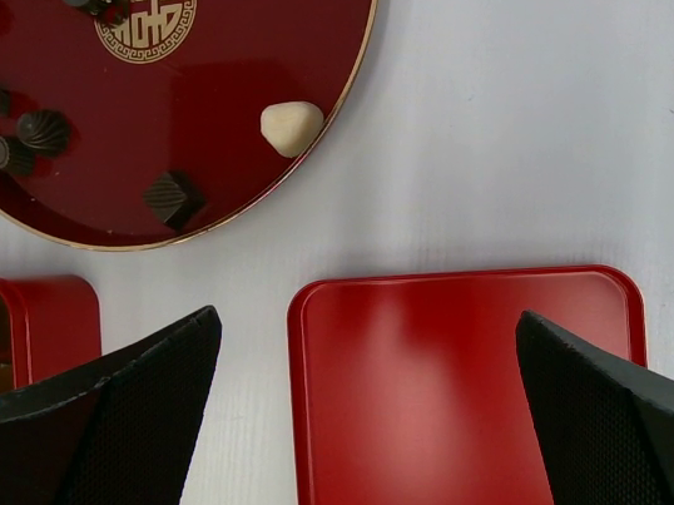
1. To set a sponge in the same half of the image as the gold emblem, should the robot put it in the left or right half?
Left
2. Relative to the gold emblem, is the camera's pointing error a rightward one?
Yes
